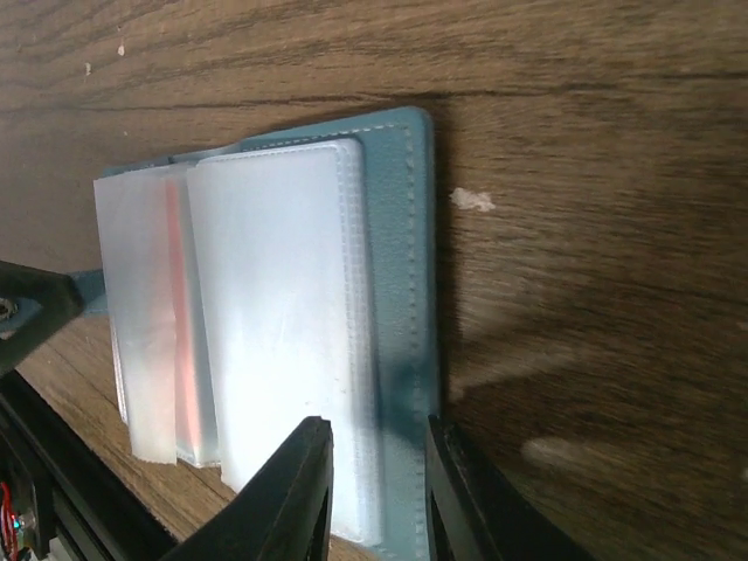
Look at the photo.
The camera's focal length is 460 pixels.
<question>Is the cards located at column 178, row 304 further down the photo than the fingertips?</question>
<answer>no</answer>
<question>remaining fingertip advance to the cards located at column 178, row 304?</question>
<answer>5.3 cm</answer>
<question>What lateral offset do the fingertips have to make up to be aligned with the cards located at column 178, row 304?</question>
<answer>left: 6.3 cm</answer>
